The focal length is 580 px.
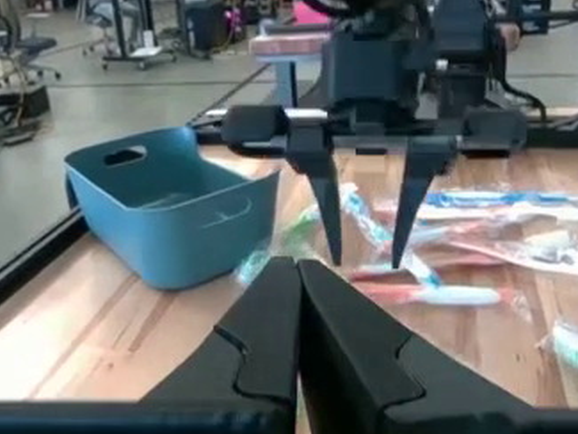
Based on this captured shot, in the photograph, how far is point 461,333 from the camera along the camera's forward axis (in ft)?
1.302

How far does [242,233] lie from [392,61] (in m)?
0.199

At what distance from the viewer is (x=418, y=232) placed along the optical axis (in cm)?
52.8

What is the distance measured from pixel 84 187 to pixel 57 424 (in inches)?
20.04

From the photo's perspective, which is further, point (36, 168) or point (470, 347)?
point (36, 168)

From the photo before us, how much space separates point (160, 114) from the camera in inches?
175.85

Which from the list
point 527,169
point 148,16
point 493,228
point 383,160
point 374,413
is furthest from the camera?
point 148,16

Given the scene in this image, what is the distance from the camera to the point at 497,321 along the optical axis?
1.334ft

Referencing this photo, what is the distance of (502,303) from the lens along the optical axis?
42.6cm

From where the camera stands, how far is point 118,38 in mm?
5720

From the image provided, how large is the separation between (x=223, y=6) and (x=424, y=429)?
6.069m

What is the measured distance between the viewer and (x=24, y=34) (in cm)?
534.4

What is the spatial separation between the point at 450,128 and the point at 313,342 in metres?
0.308

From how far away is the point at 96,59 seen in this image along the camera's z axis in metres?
6.064

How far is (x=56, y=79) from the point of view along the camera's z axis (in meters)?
5.570

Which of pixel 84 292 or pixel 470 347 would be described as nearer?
pixel 470 347

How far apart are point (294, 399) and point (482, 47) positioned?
2.227 ft

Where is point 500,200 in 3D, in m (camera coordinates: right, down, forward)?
(0.204, -0.017, 0.574)

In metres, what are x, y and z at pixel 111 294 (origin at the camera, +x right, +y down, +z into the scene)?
(-0.147, 0.064, 0.469)

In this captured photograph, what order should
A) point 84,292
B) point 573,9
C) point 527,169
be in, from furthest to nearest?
point 573,9, point 527,169, point 84,292

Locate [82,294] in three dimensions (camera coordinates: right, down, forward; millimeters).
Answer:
(-172, 64, 471)

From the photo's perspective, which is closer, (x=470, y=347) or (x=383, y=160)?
(x=470, y=347)

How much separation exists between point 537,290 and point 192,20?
5.799 m
